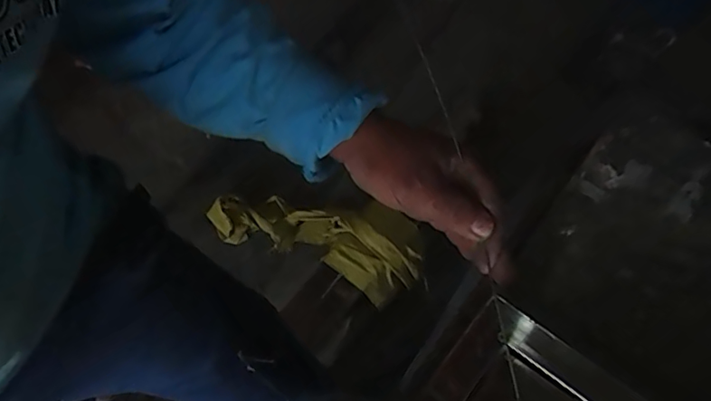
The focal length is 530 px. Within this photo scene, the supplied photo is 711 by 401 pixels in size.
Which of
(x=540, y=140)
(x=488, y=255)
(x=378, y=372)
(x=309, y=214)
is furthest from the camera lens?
(x=540, y=140)

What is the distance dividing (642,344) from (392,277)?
24.34 inches

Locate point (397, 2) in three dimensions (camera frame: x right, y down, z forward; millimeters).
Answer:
(123, -597, 1659)

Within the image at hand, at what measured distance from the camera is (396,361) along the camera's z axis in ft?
3.357

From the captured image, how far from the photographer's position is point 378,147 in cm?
37.6

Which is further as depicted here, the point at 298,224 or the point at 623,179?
the point at 298,224

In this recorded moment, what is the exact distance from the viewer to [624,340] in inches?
16.21

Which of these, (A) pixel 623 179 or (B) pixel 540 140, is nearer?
(A) pixel 623 179

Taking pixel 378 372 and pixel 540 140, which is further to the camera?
pixel 540 140

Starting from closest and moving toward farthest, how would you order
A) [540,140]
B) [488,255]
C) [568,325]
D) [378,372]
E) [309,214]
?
1. [488,255]
2. [568,325]
3. [378,372]
4. [309,214]
5. [540,140]

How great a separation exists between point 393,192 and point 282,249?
0.831 metres

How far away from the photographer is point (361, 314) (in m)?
1.068

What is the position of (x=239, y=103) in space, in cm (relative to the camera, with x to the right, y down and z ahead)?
(-8.6, -7.0, 38.7)

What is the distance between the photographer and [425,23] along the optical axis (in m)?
1.609

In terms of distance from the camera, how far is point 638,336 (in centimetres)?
41.2

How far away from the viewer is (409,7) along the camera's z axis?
1632mm

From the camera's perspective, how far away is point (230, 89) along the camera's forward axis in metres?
0.385

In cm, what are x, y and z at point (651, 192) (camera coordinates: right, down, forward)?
(24.8, -0.5, 46.4)

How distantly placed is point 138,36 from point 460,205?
0.253 metres

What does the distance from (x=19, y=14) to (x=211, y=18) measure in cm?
15.0

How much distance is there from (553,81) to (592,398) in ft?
3.982

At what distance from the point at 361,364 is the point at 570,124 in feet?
2.833

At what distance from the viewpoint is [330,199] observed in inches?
45.44
